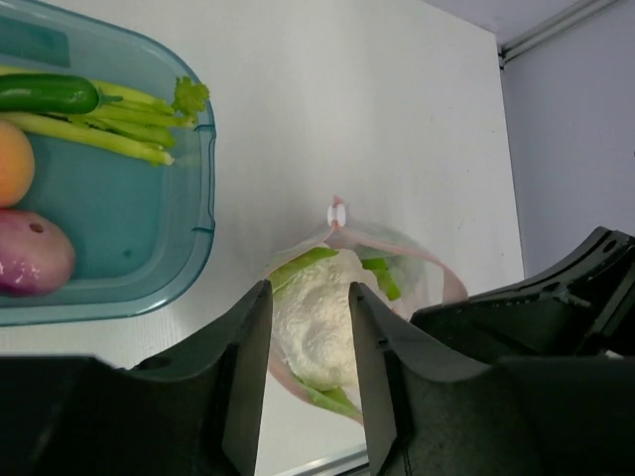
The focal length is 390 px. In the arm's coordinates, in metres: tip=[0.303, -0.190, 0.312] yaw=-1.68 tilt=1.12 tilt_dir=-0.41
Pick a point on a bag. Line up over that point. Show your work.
Bag: at (312, 275)
Spot straight below the gripper: (182, 298)
Error right in the image ≈ 0.066 m
Error up in the image ≈ 0.017 m
Image right, in the arm's axes = (cos(yaw), sin(yaw)) = (cos(-1.68), sin(-1.68)) = (-0.109, -0.994)
Image up, in the arm's axes = (-sin(yaw), cos(yaw)) = (0.994, -0.109)
Move = error right * image right + error up * image up = 0.066 * (-0.109, -0.994) + 0.017 * (0.994, -0.109) = (0.010, -0.067) m
Target = tip + move = (0.303, -0.190) + (0.010, -0.067) = (0.313, -0.257) m
Distance to move = sqrt(0.010^2 + (-0.067)^2) = 0.068 m
Lined up before moving (within 0.02 m)? 0.068 >= 0.02, so no
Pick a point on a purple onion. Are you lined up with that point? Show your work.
Purple onion: at (36, 250)
Spot straight below the gripper: (182, 298)
Error right in the image ≈ -0.109 m
Error up in the image ≈ 0.034 m
Image right, in the arm's axes = (cos(yaw), sin(yaw)) = (cos(-1.68), sin(-1.68)) = (-0.109, -0.994)
Image up, in the arm's axes = (-sin(yaw), cos(yaw)) = (0.994, -0.109)
Move = error right * image right + error up * image up = -0.109 * (-0.109, -0.994) + 0.034 * (0.994, -0.109) = (0.046, 0.105) m
Target = tip + move = (0.303, -0.190) + (0.046, 0.105) = (0.349, -0.085) m
Distance to move = sqrt(0.046^2 + 0.105^2) = 0.115 m
Lined up (within 0.02 m)? 0.115 >= 0.02, so no
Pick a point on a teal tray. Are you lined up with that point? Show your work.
Teal tray: at (135, 218)
Spot straight below the gripper: (182, 298)
Error right in the image ≈ -0.035 m
Error up in the image ≈ 0.081 m
Image right, in the arm's axes = (cos(yaw), sin(yaw)) = (cos(-1.68), sin(-1.68)) = (-0.109, -0.994)
Image up, in the arm's axes = (-sin(yaw), cos(yaw)) = (0.994, -0.109)
Move = error right * image right + error up * image up = -0.035 * (-0.109, -0.994) + 0.081 * (0.994, -0.109) = (0.084, 0.026) m
Target = tip + move = (0.303, -0.190) + (0.084, 0.026) = (0.387, -0.164) m
Distance to move = sqrt(0.084^2 + 0.026^2) = 0.088 m
Lined up (within 0.02 m)? 0.088 >= 0.02, so no
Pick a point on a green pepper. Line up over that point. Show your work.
Green pepper: at (43, 93)
Spot straight below the gripper: (182, 298)
Error right in the image ≈ -0.120 m
Error up in the image ≈ 0.169 m
Image right, in the arm's axes = (cos(yaw), sin(yaw)) = (cos(-1.68), sin(-1.68)) = (-0.109, -0.994)
Image up, in the arm's axes = (-sin(yaw), cos(yaw)) = (0.994, -0.109)
Move = error right * image right + error up * image up = -0.120 * (-0.109, -0.994) + 0.169 * (0.994, -0.109) = (0.181, 0.101) m
Target = tip + move = (0.303, -0.190) + (0.181, 0.101) = (0.484, -0.089) m
Distance to move = sqrt(0.181^2 + 0.101^2) = 0.207 m
Lined up before moving (within 0.02 m)? 0.207 >= 0.02, so no
